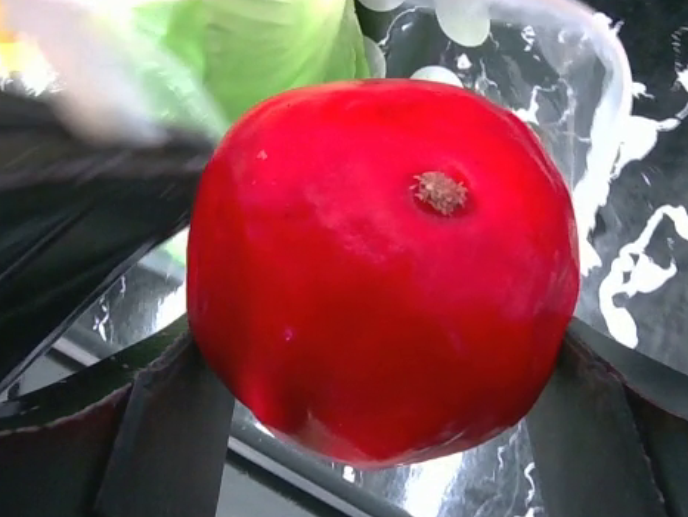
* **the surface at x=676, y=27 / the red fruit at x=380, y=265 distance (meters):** 0.20
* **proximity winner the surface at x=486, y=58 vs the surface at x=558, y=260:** surface at x=558, y=260
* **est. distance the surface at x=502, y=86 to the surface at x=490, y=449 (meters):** 0.19
